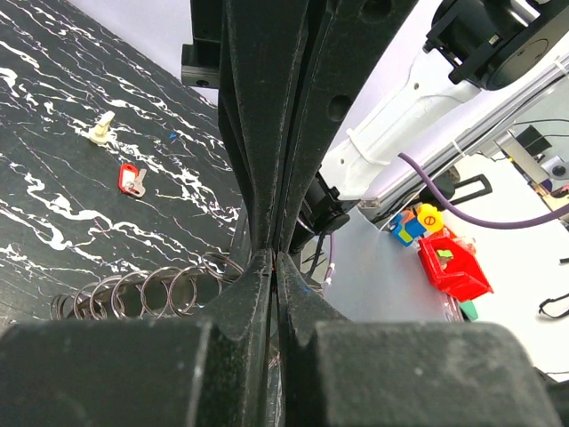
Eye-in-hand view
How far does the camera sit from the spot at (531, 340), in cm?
It's roughly 212.2 cm from the lens.

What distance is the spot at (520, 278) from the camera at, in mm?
Somewhere near 2285 mm.

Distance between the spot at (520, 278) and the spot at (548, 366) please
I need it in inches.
Approximately 20.9 in.

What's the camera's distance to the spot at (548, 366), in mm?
I'd say 2040 mm.

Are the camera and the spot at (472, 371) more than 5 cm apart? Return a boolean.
False

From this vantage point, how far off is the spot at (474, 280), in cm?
80.8 cm or so.

